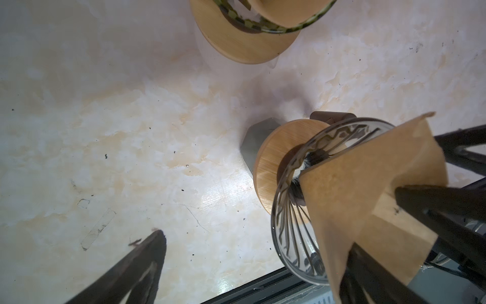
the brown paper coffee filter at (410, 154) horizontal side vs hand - Right.
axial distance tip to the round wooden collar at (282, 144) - 8 cm.
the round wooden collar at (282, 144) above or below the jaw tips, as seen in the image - Above.
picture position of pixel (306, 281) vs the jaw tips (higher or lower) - Lower.
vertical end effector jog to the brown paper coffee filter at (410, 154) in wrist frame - 5 cm up.
